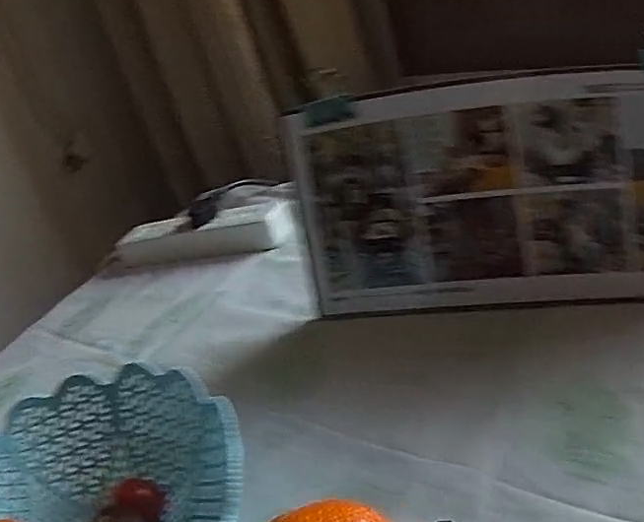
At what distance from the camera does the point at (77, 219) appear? 89.8 centimeters
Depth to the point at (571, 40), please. 68.2 centimeters
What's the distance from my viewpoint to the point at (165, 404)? 30.8 centimeters
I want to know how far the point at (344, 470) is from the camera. 28.7 centimeters
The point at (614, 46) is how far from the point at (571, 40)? 5.6 centimeters
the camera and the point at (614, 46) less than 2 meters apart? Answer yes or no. yes
